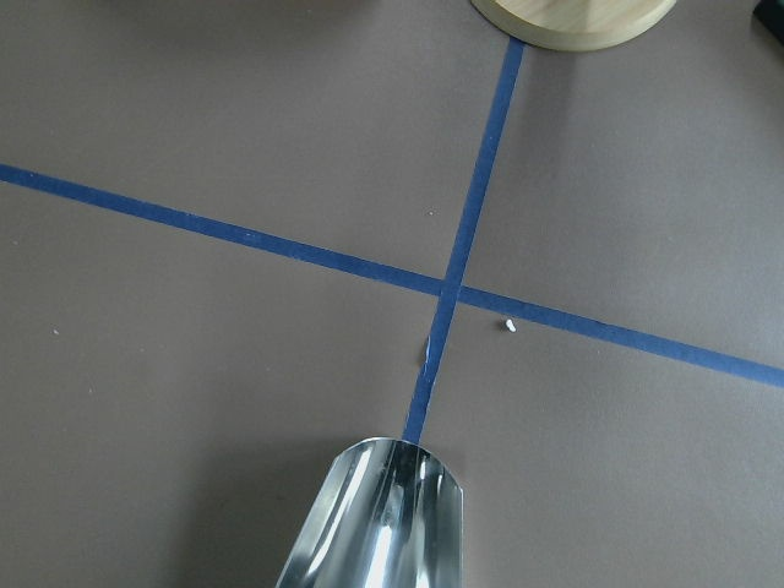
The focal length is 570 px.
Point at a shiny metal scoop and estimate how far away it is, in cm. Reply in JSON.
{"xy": [382, 527], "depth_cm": 30.2}
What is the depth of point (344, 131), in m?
0.34
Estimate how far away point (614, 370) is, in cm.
32.2
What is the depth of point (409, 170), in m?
0.34
